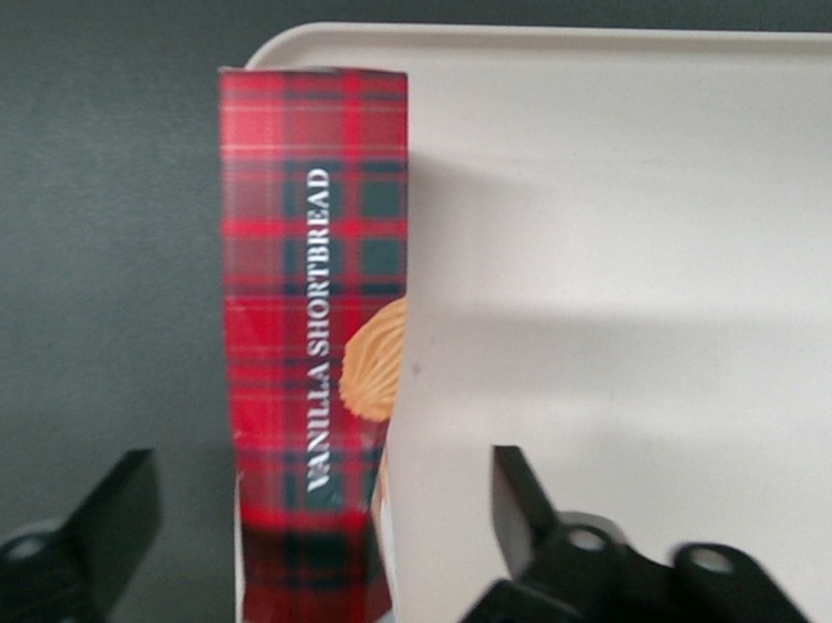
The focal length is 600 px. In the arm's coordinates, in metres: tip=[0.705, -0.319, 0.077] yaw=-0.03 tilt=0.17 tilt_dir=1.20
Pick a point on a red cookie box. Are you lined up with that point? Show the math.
Red cookie box: pixel (314, 348)
Going straight down, the gripper lands at: (320, 453)
Error right in the image: about -0.001 m
Error up in the image: about 0.035 m
Image right, in the arm's axes = (cos(yaw), sin(yaw)) = (cos(-0.03), sin(-0.03)) = (1.000, -0.030)
Image up, in the arm's axes = (-sin(yaw), cos(yaw)) = (0.030, 1.000)
Move = error right * image right + error up * image up = -0.001 * (1.000, -0.030) + 0.035 * (0.030, 1.000) = (0.000, 0.035) m
Goal = tip + move = (0.705, -0.319) + (0.000, 0.035) = (0.705, -0.284) m
Distance to move = sqrt(0.000^2 + 0.035^2) = 0.035 m
Lined up (within 0.02 m)? 0.035 >= 0.02, so no
